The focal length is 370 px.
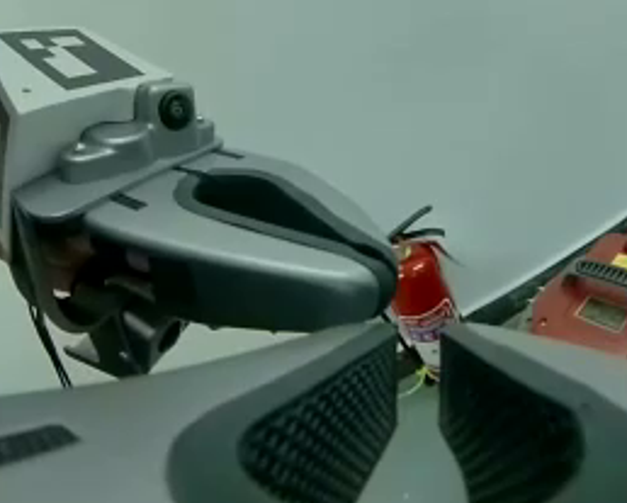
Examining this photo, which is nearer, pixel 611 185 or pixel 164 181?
pixel 164 181

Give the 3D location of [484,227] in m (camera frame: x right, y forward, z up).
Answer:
(0.396, 0.797, 0.044)

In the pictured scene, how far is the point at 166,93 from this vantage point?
152 millimetres

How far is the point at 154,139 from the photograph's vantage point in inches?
6.05

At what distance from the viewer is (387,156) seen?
0.702 meters

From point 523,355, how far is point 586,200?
37.93 inches

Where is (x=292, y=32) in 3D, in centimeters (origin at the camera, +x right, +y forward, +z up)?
(-5.3, 58.2, 38.2)

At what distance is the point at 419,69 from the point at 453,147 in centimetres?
18.2

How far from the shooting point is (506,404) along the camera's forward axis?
0.087 meters

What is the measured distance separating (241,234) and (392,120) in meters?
0.620

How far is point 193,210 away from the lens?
0.437 ft

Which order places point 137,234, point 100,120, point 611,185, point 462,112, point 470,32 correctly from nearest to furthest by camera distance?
point 137,234 < point 100,120 < point 470,32 < point 462,112 < point 611,185

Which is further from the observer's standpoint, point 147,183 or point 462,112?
point 462,112

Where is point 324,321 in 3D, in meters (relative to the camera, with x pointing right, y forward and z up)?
(0.003, 0.118, -0.022)

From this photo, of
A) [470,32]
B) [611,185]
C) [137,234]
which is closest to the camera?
[137,234]

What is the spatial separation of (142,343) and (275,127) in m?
0.567

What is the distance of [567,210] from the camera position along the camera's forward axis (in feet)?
2.606

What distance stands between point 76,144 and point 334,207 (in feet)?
0.340

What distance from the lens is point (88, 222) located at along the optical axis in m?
0.125

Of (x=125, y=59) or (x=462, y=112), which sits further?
(x=462, y=112)

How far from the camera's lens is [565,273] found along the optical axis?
414 mm

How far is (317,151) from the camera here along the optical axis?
69.2 cm

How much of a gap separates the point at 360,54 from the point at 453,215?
0.407 metres
